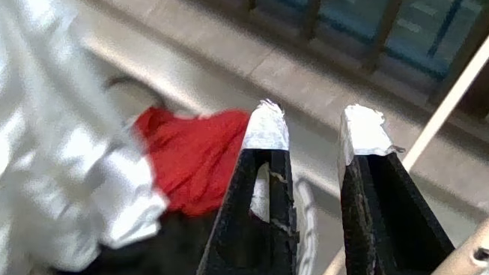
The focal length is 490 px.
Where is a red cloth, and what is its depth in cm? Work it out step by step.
Location: (192, 144)
Edges: (188, 215), (192, 118)
Size in the image = √((192 - 188)² + (215 - 118)²) = 97 px
Real size ≈ 14.4 cm
Depth = focal length × real size / size in the image = 490 × 14.4 / 97 = 72.7 cm
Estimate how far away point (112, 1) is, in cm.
99.5
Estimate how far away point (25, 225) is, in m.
0.464
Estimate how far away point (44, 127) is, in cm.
42.3
